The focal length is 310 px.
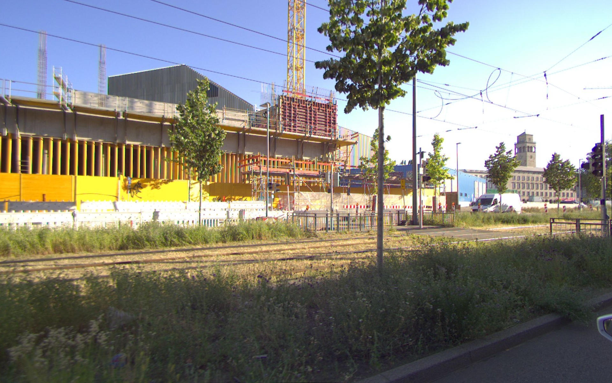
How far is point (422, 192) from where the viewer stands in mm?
37892

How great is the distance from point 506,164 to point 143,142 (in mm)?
29190

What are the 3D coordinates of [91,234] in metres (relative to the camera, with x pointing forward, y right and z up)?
(9.64, -6.68, -1.19)

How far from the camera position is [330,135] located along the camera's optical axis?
31777 millimetres

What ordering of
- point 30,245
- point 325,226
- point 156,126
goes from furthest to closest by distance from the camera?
point 156,126 > point 325,226 > point 30,245

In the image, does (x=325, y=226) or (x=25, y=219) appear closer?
(x=25, y=219)

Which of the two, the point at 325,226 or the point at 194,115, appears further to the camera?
the point at 325,226

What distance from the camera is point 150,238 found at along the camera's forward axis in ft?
34.3

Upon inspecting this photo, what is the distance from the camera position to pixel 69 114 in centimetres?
2251

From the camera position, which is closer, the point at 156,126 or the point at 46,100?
the point at 46,100

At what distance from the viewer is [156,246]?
33.1 ft

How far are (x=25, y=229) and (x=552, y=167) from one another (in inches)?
1515

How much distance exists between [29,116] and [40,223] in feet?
50.6

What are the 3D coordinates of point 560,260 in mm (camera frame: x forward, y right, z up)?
(5590, 4483, -1139)

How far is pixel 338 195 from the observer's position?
1251 inches

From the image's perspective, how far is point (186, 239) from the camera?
37.2 ft

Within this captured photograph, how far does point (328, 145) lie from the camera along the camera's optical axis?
3368 cm

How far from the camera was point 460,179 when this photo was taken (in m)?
74.6

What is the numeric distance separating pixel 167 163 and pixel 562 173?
3680 centimetres

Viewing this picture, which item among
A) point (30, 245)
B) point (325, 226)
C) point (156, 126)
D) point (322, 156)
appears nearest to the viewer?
point (30, 245)

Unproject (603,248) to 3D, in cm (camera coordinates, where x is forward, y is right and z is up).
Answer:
(561, 528, -93)

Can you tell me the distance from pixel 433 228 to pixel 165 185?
1772 cm

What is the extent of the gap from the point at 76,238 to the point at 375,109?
9.96 m
